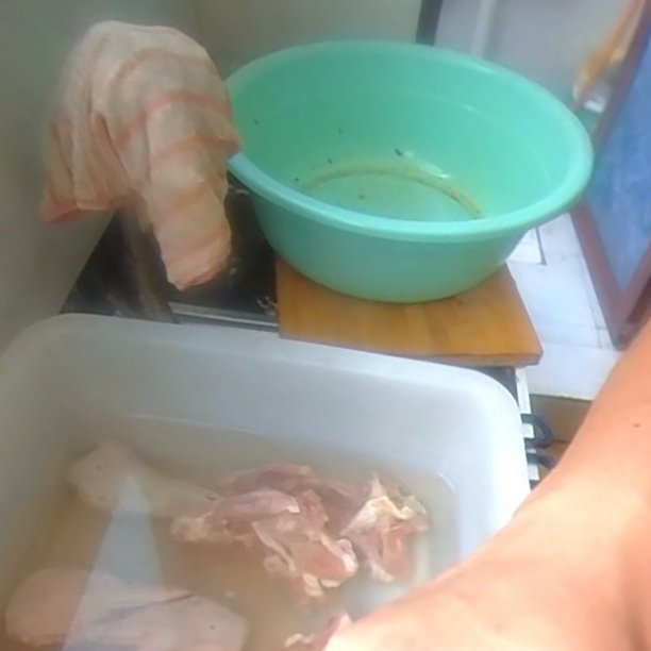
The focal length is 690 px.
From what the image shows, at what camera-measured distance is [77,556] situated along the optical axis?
1.909 ft

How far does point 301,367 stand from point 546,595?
1.293 ft

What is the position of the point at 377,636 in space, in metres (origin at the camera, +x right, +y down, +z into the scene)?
(0.011, 0.068, 0.151)

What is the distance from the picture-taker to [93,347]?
0.554 meters

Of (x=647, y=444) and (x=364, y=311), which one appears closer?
(x=647, y=444)

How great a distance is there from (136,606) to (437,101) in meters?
0.991

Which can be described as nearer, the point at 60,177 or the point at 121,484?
the point at 60,177

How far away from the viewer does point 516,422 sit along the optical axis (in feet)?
1.730

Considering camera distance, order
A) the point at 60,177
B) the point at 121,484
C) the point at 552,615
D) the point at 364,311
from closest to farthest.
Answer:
the point at 552,615
the point at 60,177
the point at 121,484
the point at 364,311

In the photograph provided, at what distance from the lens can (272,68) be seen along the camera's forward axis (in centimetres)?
97.4

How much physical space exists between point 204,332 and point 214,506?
140 millimetres

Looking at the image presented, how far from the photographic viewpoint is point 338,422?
568mm

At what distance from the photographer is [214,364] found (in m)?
0.547

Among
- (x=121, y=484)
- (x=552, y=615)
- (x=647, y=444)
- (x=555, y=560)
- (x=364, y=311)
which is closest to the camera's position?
(x=552, y=615)

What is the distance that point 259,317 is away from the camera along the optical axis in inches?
31.88

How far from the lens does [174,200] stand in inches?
18.14

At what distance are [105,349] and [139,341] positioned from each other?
31mm

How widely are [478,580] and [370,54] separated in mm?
1027

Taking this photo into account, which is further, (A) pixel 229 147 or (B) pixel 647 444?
(A) pixel 229 147

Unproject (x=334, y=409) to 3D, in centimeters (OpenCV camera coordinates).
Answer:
(0.7, 6.8, 56.1)

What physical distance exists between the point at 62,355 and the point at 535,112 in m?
1.132

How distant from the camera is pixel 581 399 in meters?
1.713

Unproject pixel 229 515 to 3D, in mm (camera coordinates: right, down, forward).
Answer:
(-76, 150, 543)
